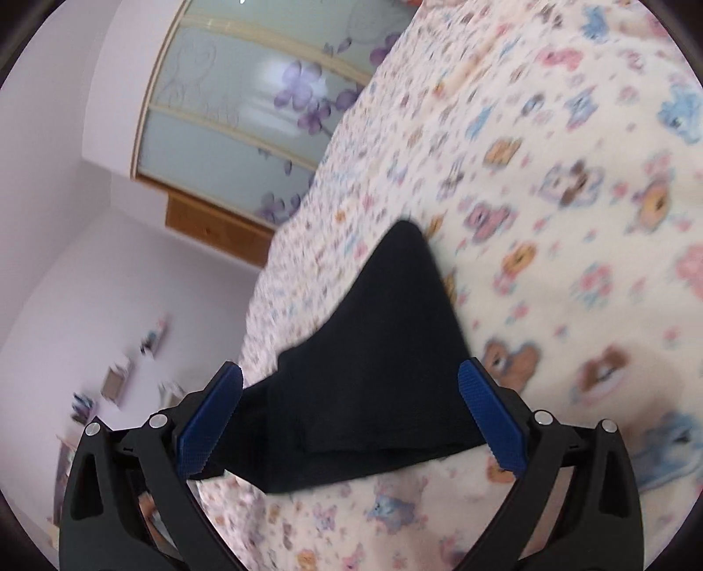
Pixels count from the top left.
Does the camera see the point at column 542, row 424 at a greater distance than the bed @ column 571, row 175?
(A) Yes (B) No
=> B
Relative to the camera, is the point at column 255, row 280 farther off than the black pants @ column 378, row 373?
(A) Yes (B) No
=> A
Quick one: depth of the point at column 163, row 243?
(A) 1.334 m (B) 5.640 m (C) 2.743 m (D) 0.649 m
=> C
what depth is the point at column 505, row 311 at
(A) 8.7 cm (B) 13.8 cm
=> B
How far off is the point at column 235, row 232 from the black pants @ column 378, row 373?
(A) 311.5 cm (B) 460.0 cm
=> A
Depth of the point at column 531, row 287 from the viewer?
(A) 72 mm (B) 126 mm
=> B
